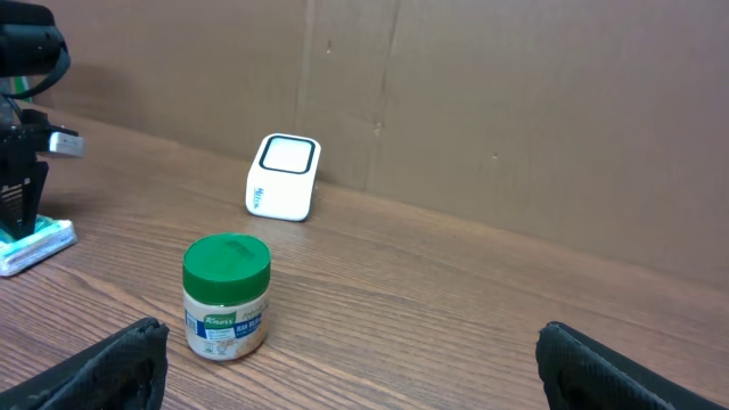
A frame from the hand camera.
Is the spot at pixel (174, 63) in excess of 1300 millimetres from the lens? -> No
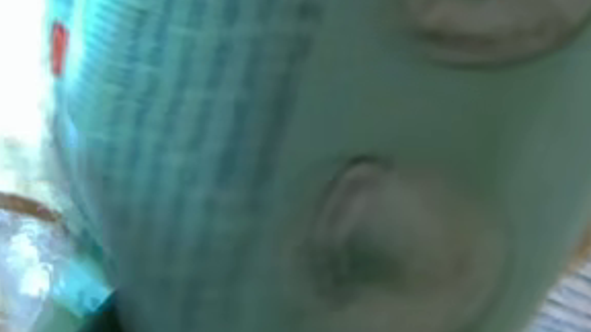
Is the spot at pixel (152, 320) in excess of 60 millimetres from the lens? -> Yes
